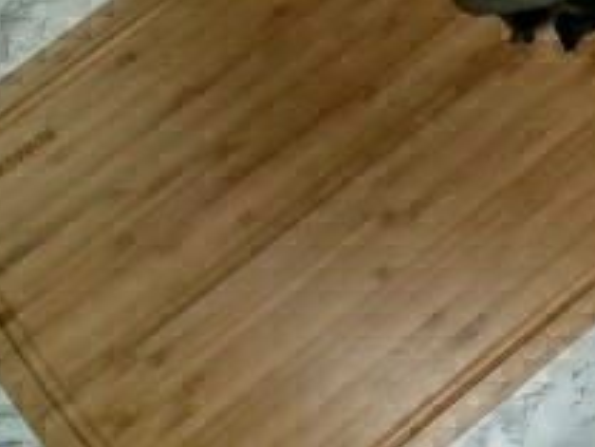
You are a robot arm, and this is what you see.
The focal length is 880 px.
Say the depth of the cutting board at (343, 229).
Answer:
Around 45.6cm.
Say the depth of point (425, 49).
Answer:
Around 46.3cm.
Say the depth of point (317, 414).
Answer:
Around 44.8cm.
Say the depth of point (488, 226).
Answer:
Around 45.0cm.
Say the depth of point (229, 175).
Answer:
Around 46.5cm.
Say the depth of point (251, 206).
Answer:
Around 46.2cm.
